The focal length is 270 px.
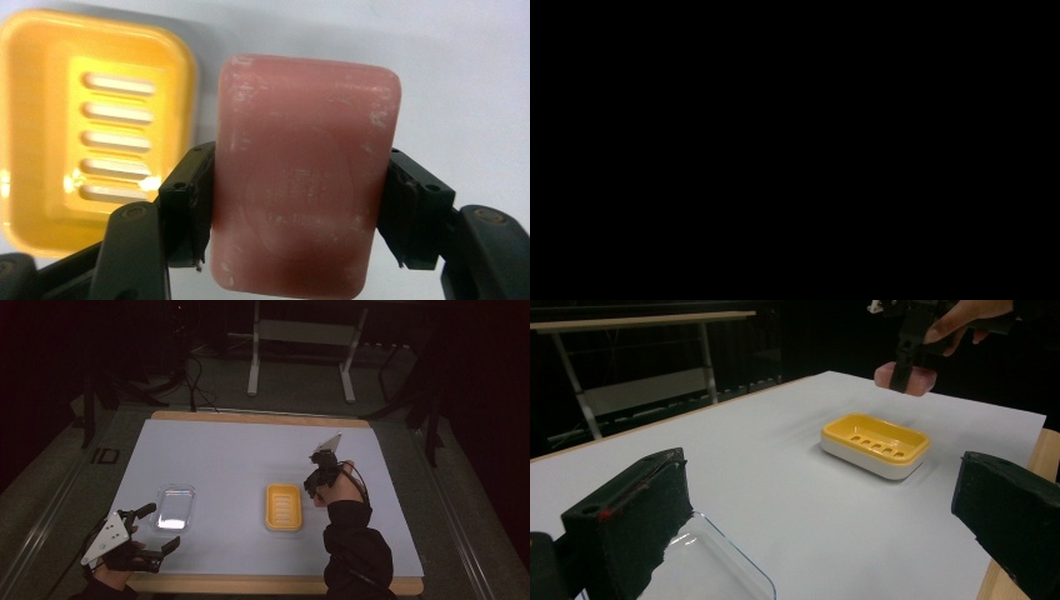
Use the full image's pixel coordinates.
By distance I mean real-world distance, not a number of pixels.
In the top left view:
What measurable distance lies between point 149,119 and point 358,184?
13.6 cm

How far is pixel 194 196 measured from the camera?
0.066 meters

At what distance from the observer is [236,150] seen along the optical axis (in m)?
0.070

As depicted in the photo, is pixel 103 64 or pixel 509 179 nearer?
pixel 103 64

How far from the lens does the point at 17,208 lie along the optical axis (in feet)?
0.483

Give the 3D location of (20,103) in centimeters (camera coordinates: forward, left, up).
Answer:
(13.9, 12.6, 2.4)

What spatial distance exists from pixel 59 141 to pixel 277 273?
15.4 cm

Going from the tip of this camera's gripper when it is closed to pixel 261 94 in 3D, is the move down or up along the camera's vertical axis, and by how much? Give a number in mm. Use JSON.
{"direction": "up", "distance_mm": 20}

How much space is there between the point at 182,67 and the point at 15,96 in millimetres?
87

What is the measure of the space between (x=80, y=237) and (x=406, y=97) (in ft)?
0.738

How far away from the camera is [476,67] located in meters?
0.182

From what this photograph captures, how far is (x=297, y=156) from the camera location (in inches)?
2.71

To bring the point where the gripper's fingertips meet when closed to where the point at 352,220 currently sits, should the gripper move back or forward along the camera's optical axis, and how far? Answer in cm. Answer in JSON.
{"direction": "back", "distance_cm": 3.9}

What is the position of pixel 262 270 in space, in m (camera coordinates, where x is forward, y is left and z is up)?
(0.077, 0.000, -0.034)

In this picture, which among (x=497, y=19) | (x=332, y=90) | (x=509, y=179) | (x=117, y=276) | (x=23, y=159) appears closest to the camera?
(x=117, y=276)

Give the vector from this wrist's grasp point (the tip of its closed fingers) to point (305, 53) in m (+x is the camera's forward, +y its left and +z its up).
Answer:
(0.061, -0.017, 0.067)

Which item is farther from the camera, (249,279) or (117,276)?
(249,279)

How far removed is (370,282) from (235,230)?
17.9 cm

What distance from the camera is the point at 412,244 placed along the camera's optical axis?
0.065 m

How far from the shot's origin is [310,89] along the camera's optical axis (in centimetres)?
6.6

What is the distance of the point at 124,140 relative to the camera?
166 millimetres

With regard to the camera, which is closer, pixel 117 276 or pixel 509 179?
pixel 117 276

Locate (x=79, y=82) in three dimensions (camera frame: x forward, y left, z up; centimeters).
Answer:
(15.8, 10.8, 3.9)

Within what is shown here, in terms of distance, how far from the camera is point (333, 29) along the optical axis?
171 millimetres

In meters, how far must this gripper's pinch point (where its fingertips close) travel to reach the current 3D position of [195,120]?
0.087

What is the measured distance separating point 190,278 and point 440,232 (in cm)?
18.0

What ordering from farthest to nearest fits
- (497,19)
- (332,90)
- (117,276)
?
(497,19) > (332,90) > (117,276)
